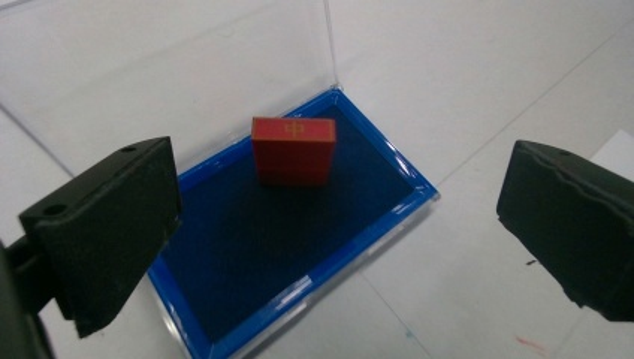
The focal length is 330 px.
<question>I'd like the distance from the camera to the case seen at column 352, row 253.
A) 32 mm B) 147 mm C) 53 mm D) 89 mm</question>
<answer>B) 147 mm</answer>
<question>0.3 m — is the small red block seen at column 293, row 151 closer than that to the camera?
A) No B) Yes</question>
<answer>B) Yes</answer>
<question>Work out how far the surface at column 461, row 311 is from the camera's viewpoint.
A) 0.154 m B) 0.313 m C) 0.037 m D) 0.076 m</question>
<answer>A) 0.154 m</answer>
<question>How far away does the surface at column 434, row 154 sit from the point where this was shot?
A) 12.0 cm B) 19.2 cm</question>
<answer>B) 19.2 cm</answer>
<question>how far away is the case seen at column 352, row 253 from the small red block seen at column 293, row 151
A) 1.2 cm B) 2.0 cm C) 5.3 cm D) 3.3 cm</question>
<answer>C) 5.3 cm</answer>
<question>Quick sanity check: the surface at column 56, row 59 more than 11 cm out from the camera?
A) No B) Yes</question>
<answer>B) Yes</answer>
